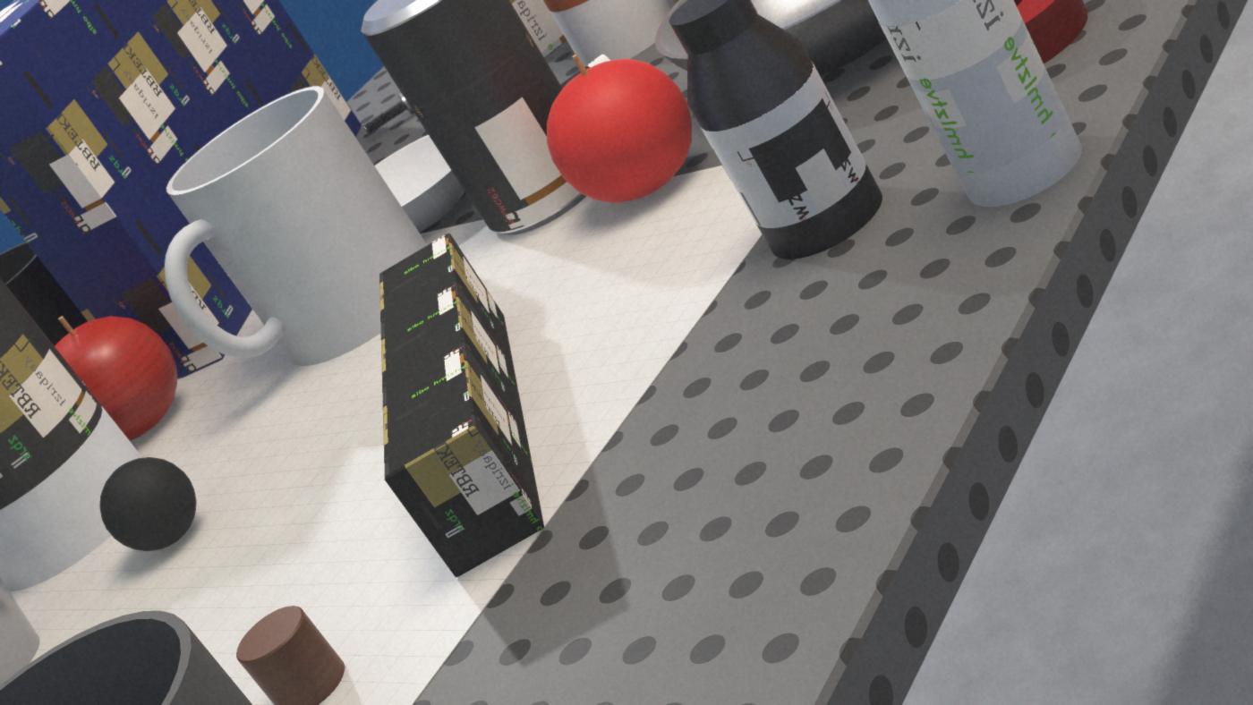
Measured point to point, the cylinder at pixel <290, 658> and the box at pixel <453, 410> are 3.9 inches apart.
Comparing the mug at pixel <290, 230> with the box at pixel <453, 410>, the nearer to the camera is the box.
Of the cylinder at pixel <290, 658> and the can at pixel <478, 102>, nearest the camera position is the cylinder.
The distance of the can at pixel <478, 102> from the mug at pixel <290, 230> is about 4.1 inches.
